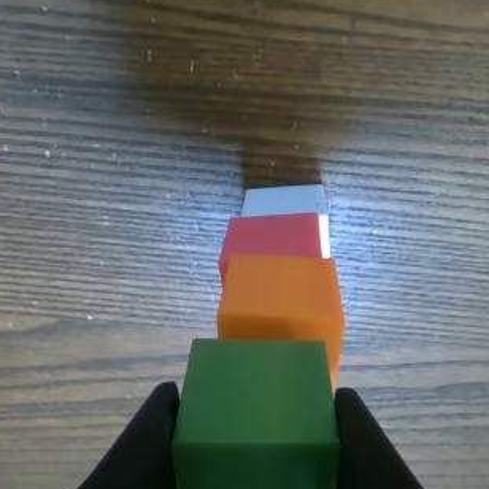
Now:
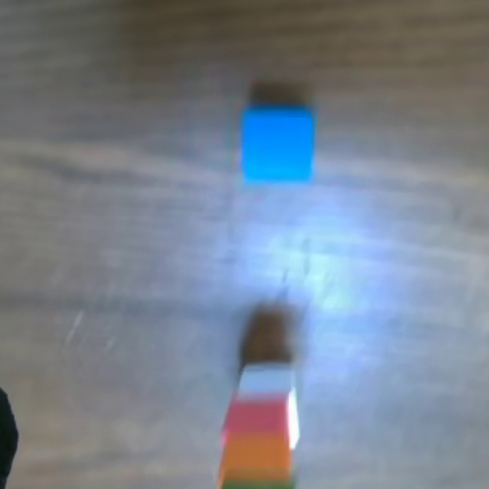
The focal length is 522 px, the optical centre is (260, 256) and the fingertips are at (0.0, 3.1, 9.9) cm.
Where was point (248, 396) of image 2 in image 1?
[262, 213]
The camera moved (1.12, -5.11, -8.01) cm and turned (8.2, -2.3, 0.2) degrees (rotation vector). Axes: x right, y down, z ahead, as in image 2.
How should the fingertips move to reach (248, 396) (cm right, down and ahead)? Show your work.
In image 1: (262, 213)
Lens distortion: small
With the camera's turn undone = (262, 213) rotated by (-8.2, 2.3, -0.2) degrees = (283, 288)
Disparity in y = 288 − 396 = -108 px
Pixels from centre = 288 − 256 = 32 px
Depth = (focal length × move down − pixels from centre × move ahead) ÷ disparity = (522 × (-5.11) − 32 × (-8.01)) ÷ (-108) = (-2667.42 − (-256.32)) ÷ (-108) = -2411.1 ÷ (-108) = 22.3 cm
Right of the camera = (x − centre x) × depth ÷ focal length = (248 − 260) × 22.3 ÷ 522 = -0.5 cm
Down from the camera = (y − centre y) × depth ÷ focal length = (396 − 256) × 22.3 ÷ 522 = 6.0 cm
From the fingertips = (right, down, depth) − fingertips = (-0.5, 6.0, 22.3) − (0.0, 3.1, 9.9) = (-0.5, 2.9, 12.4) cm
Is that point where the fingertips would close? no
